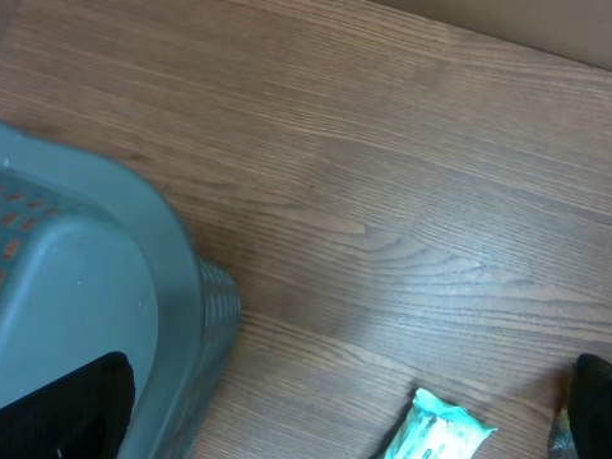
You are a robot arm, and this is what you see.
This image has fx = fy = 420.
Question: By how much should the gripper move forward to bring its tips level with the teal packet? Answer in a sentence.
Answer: Along where the gripper points, the separation between its tips and the teal packet is 7.5 in.

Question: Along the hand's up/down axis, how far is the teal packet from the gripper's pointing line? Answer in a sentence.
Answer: The TCP, moving up or down in the tool frame to center on the teal packet, needs to go 10.5 in down.

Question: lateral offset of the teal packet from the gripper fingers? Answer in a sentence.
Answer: To be in line with the teal packet, the fingertips should slide 3.5 in right.

